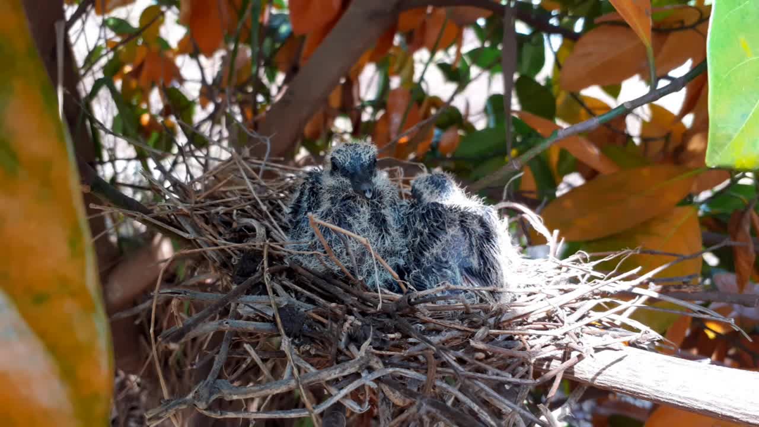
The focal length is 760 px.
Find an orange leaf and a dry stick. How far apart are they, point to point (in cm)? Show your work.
Orange leaf: pixel (617, 200), depth: about 42.7 cm
Dry stick: pixel (587, 126), depth: about 36.8 cm
Offset in the image plane: about 4.8 cm
Depth offset = 42.7 - 36.8 = 5.9 cm
Distance = sqrt(offset in the image plane^2 + depth offset^2) = sqrt(4.8^2 + 5.9^2) = 7.6 cm
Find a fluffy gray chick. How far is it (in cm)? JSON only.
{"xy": [349, 212], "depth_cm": 42.1}
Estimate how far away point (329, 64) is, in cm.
45.8
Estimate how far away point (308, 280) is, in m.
0.365
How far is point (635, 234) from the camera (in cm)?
43.7
